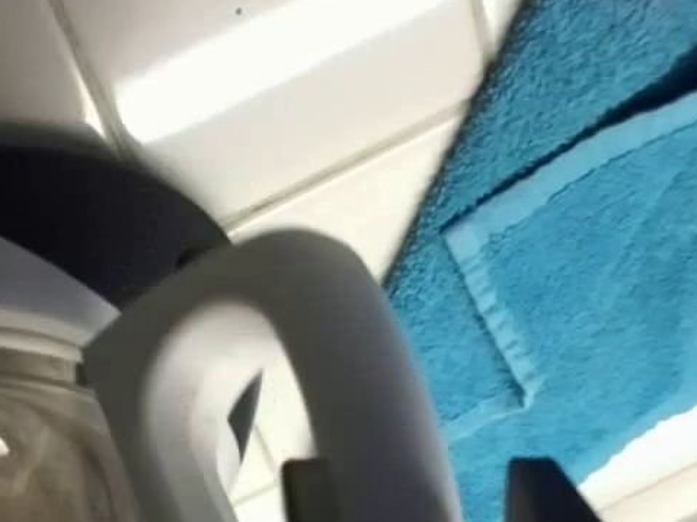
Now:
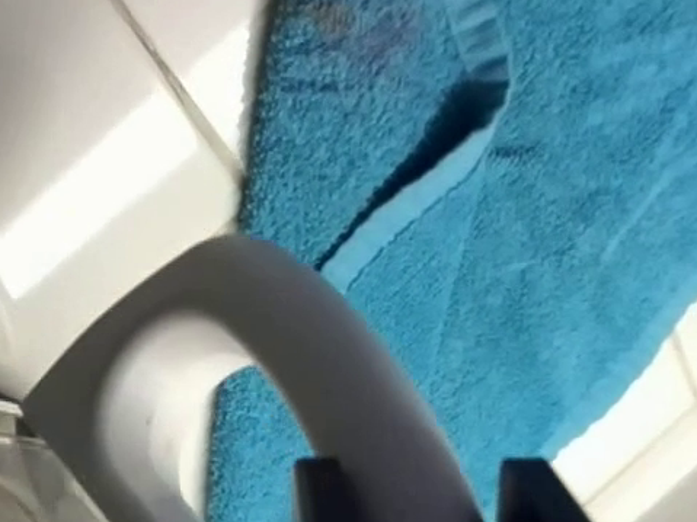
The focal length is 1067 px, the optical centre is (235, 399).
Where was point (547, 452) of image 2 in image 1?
[646, 422]
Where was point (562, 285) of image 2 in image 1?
out of view
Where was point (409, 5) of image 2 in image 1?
out of view
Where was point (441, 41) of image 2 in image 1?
out of view
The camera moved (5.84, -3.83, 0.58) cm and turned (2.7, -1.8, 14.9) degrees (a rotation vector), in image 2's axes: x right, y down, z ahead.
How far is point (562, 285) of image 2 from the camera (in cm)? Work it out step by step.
Match in image 1: out of view, so can't triangulate
Depth ≈ 38.6 cm
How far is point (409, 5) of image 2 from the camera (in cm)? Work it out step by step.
Match in image 1: out of view, so can't triangulate
Depth ≈ 30.3 cm
